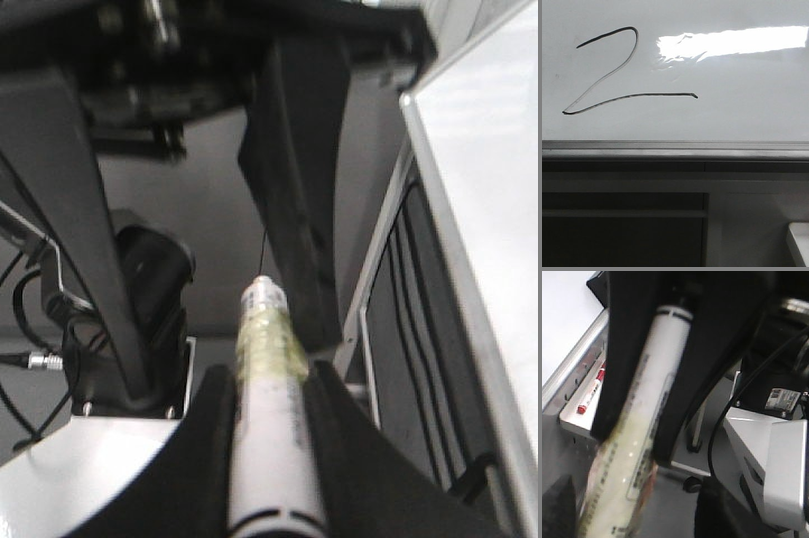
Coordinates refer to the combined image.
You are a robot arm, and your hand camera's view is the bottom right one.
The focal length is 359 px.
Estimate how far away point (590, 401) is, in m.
0.665
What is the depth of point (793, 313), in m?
0.118
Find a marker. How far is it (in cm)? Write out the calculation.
Position in the image: (630, 456)
Edge pixels: (604, 442), (654, 462)
Size in pixels = √((654 − 604)² + (462 − 442)²) = 54 px
Actual size ≈ 1.7 cm
Depth = focal length × actual size / size in pixels = 359 × 1.7 / 54 = 11.3 cm
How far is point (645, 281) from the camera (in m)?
0.113
